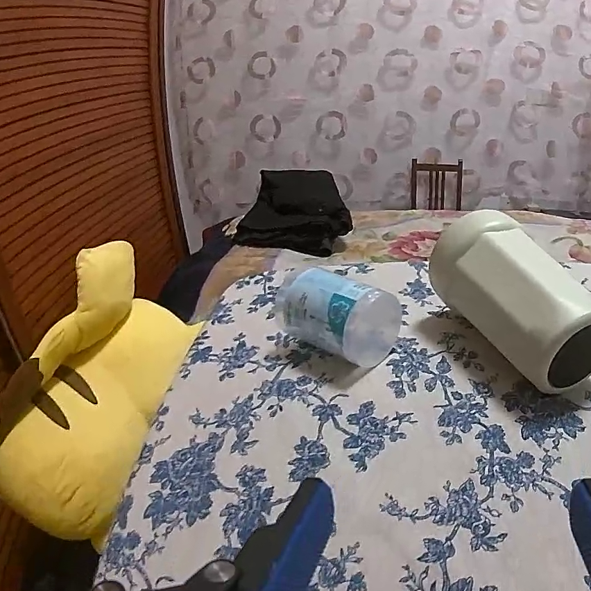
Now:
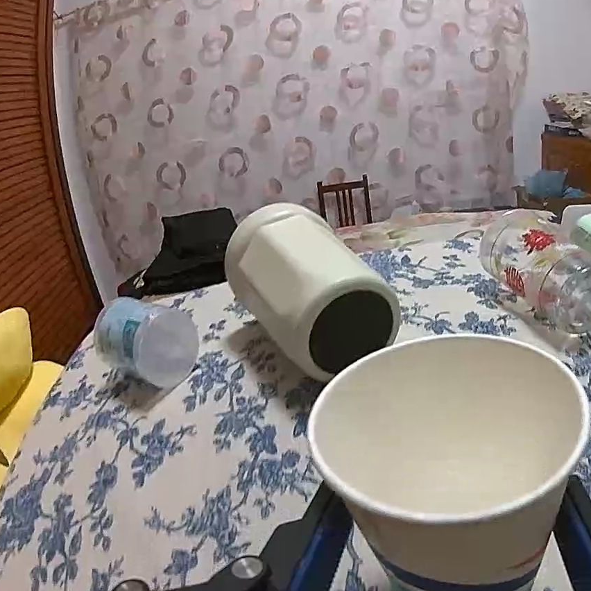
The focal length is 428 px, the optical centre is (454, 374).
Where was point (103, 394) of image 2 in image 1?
[276, 360]
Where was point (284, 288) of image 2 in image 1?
[528, 305]
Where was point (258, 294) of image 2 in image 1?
[491, 302]
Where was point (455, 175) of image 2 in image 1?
[547, 176]
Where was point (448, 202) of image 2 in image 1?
[536, 200]
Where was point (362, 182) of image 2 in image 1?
[457, 166]
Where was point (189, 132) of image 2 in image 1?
[289, 88]
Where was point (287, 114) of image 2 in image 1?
[391, 87]
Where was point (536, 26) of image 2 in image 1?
out of view
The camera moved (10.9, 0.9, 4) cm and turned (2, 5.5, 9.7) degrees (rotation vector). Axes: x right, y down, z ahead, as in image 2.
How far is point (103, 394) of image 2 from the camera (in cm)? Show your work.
Match in image 1: (276, 360)
Lens distortion: too large to triangulate
Depth ~ 24.4 cm
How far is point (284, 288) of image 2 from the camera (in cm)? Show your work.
Match in image 1: (528, 305)
Lens distortion: too large to triangulate
Depth ~ 22.1 cm
